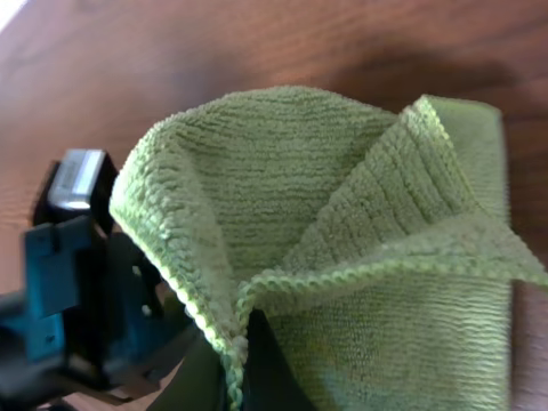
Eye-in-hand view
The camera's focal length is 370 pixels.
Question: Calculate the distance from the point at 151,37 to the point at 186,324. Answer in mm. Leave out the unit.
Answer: 246

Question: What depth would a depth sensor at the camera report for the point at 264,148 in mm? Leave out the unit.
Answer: 134

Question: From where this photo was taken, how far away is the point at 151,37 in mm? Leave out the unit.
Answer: 301

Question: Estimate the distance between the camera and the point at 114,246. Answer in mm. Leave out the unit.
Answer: 179

